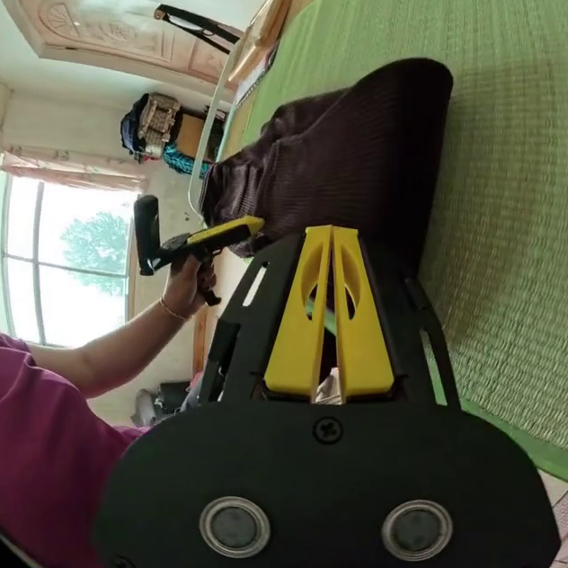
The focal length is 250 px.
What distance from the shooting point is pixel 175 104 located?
2440 millimetres

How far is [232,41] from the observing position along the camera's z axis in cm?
120.1

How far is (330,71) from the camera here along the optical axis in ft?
1.454

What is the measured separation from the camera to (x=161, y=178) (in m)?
3.549

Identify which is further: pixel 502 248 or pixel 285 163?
pixel 285 163

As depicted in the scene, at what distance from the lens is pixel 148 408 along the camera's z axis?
4198mm

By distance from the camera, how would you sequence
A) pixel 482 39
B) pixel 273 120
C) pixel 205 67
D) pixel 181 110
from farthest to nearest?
1. pixel 181 110
2. pixel 205 67
3. pixel 273 120
4. pixel 482 39

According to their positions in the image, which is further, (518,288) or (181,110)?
(181,110)

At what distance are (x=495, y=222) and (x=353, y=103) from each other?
0.763 ft

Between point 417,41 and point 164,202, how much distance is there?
4.144m

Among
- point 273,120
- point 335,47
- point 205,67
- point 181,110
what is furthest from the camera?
point 181,110

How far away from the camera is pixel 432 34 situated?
0.210 metres

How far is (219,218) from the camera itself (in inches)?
34.67

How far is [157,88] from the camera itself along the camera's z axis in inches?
86.97

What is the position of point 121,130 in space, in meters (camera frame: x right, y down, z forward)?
(-2.172, -1.782, 2.530)

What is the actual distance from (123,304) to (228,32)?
4397 mm

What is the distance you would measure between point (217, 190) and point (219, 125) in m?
2.570

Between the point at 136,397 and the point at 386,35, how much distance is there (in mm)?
5965

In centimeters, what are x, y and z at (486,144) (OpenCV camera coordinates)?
(21.4, -14.4, 18.3)

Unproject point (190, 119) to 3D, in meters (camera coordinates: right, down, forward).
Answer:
(-1.287, -2.012, 2.720)

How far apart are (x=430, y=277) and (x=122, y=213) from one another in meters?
4.493

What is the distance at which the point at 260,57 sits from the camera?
84.1 cm
